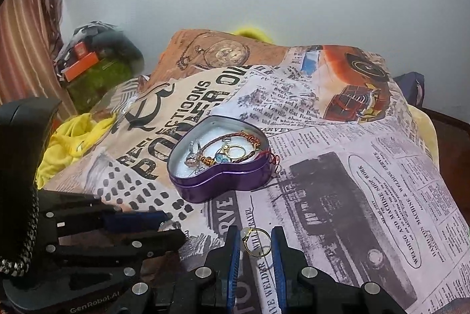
Which is closest to the camera between the purple-rimmed tin and the cloth near 78,136? -> Looks like the purple-rimmed tin.
In the real world, how wide is the purple-rimmed tin? (Unit: millimetres) A rough figure will do. -> Probably around 98 mm.
